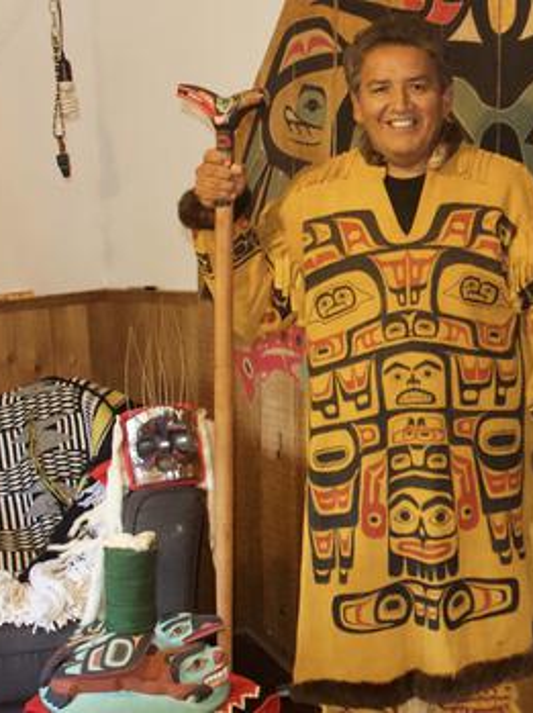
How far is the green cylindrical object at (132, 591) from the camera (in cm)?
149.2
